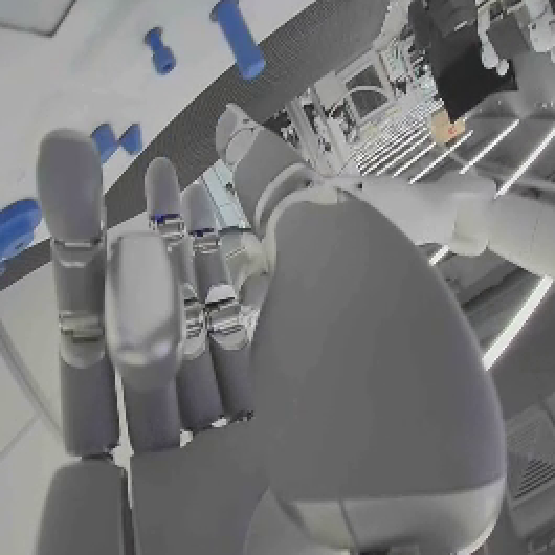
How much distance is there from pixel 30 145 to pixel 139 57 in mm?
81

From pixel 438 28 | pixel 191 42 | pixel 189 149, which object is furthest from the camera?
pixel 438 28

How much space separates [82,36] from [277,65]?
28.5 cm

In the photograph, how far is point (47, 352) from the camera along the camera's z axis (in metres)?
0.822

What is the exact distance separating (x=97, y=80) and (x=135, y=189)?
0.298 metres

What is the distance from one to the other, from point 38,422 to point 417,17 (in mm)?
2534

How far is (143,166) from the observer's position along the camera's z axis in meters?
0.337

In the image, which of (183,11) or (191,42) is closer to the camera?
(183,11)

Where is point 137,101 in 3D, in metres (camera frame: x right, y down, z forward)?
(-0.103, -0.101, 0.174)

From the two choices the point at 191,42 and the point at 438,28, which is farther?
the point at 438,28

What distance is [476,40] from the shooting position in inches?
79.93

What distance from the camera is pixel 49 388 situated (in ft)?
2.669

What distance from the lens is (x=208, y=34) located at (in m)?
0.157

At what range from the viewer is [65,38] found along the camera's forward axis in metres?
0.081

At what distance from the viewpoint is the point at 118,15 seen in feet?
0.303

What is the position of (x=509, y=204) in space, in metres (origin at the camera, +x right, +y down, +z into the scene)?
(0.386, -0.090, 0.367)

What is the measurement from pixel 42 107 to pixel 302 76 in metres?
0.417

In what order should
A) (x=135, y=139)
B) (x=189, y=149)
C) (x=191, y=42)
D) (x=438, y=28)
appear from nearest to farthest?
(x=191, y=42) → (x=135, y=139) → (x=189, y=149) → (x=438, y=28)

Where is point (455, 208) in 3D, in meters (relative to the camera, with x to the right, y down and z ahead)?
(0.293, -0.087, 0.404)

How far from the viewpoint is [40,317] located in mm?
820

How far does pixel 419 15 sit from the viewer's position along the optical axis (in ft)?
4.324

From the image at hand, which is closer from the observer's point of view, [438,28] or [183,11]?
[183,11]
